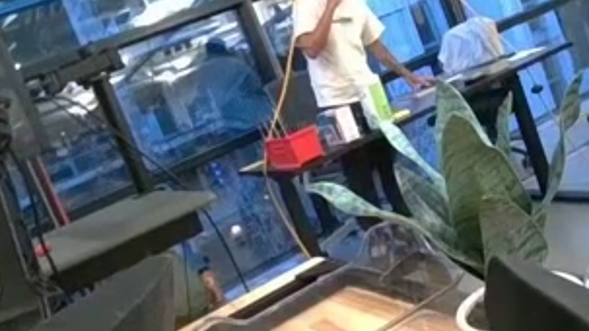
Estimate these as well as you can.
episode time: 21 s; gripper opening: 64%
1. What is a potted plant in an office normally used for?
It is normally used to decorate the room and make it feel more pleasant.
2. Depth estimate for the spot at pixel (61, 183), please. (Unit: meters) Tell me briefly.
Estimated at 3.42 m.
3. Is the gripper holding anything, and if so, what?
Nothing that can be seen.
4. When you look at this picture and think about how far things are from the camera, which would you say is nearer, the spot at pixel (228, 98) or the table @ (518, 63)? Tell me briefly.
The table @ (518, 63) is closer.
5. Could you estimate how far the spot at pixel (226, 201) is from the camera, in meters? Tell me briefly.
Depth: 3.79 m.
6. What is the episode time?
21 s
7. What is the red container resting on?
The red container is on a dark table near the windows.
